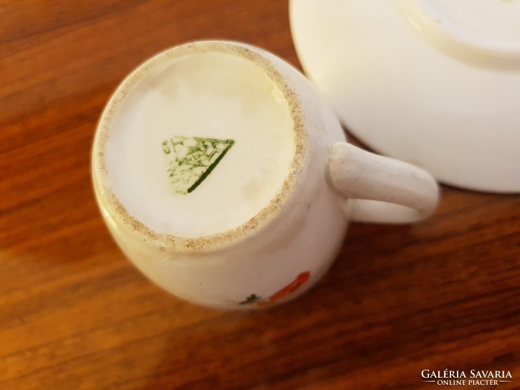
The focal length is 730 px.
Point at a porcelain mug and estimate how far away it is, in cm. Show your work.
Position in the image: (238, 176)
Edge pixels: (95, 137), (428, 215)
Span in the image = sqrt((428 - 95)^2 + (215 - 137)^2) = 342 px
True span: about 8.1 cm
Depth = focal length * true span / span in the image = 730 * 8.1 / 342 = 17.3 cm
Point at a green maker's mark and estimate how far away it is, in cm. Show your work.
Position in the image: (192, 160)
Edge pixels: (169, 175), (232, 140)
Span in the image = sqrt((232 - 169)^2 + (175 - 140)^2) = 72 px
True span: about 1.7 cm
Depth = focal length * true span / span in the image = 730 * 1.7 / 72 = 17.2 cm
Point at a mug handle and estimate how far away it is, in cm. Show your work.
Position in the image: (381, 186)
Edge pixels: (329, 164), (435, 208)
Span in the image = sqrt((435 - 329)^2 + (208 - 164)^2) = 115 px
True span: about 2.7 cm
Depth = focal length * true span / span in the image = 730 * 2.7 / 115 = 17.1 cm
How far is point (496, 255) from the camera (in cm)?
20.6
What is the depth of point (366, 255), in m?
0.21
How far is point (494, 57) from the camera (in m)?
0.20
